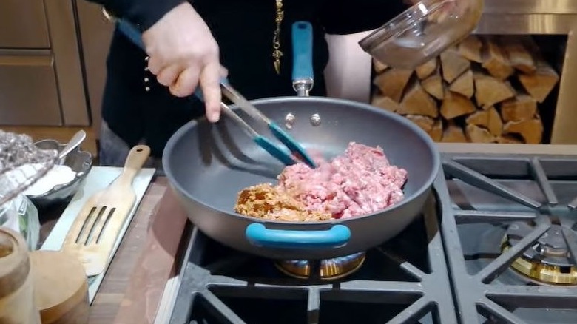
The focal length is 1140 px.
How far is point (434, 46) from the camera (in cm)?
152.1
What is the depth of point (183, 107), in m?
1.670
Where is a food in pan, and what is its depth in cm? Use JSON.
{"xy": [328, 188], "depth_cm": 129.6}
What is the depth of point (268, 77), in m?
1.682
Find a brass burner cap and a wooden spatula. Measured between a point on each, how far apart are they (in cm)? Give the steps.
Brass burner cap: pixel (324, 268), depth ≈ 121.7 cm
Wooden spatula: pixel (105, 216), depth ≈ 129.7 cm
Difference in the image plane ≈ 25.2 cm
Depth difference = 129.7 − 121.7 = 8.0 cm
Distance = √(difference in the image plane² + depth difference²) = √(25.2² + 8.0²) = 26.4 cm
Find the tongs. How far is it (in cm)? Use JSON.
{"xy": [242, 106], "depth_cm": 137.7}
